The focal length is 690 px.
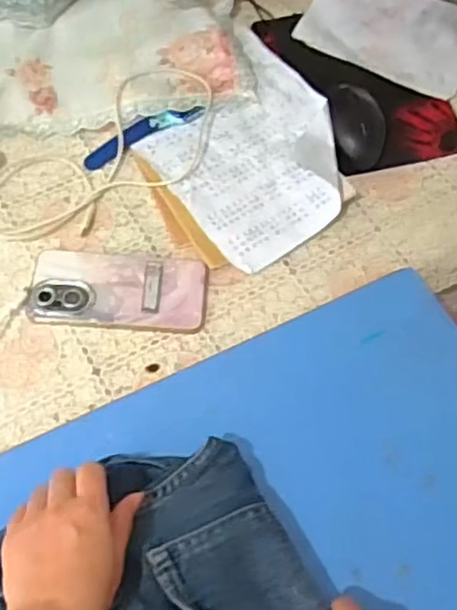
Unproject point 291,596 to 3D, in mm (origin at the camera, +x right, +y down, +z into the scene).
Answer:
(45, 208, 491)

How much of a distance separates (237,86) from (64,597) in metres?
0.57

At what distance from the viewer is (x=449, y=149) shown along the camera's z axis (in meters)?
0.78

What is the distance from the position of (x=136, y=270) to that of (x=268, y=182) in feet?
0.57

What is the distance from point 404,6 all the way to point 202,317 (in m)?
0.53

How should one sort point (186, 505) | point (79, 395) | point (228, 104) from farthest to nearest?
1. point (228, 104)
2. point (79, 395)
3. point (186, 505)

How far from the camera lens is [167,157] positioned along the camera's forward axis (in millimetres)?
739

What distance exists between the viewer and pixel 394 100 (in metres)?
0.80

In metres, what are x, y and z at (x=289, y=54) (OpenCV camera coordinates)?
(0.072, -0.299, 0.820)

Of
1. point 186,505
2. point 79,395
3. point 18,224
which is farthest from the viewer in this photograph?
point 18,224

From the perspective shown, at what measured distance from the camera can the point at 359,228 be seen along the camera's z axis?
0.72 metres

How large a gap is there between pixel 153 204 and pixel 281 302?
0.559 ft

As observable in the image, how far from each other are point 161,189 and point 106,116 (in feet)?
0.36

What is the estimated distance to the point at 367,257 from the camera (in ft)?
2.32

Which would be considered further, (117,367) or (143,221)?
(143,221)

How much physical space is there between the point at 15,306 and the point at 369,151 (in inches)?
15.82

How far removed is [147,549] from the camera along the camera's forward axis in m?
0.49

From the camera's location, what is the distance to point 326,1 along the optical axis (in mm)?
873

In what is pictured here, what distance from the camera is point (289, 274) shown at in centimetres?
68.9

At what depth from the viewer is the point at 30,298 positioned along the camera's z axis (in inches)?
25.60

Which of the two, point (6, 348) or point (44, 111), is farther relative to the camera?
point (44, 111)

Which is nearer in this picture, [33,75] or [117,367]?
[117,367]

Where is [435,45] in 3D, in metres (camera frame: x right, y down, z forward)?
(0.255, -0.320, 0.844)
